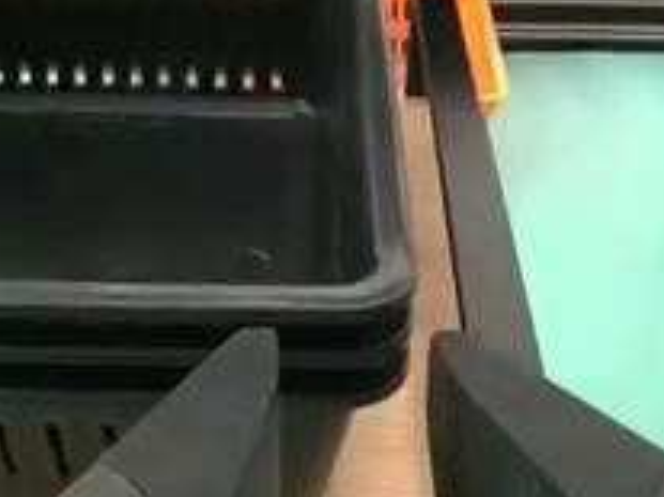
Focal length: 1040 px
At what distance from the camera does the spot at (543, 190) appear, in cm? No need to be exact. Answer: about 52 cm
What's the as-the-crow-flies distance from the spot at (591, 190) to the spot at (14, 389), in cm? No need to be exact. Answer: about 43 cm
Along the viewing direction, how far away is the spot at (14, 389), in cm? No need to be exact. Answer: about 13 cm
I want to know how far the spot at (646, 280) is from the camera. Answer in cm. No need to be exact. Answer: about 47 cm
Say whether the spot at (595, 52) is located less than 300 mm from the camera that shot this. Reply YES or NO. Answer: NO
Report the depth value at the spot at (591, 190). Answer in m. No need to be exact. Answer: about 0.52 m
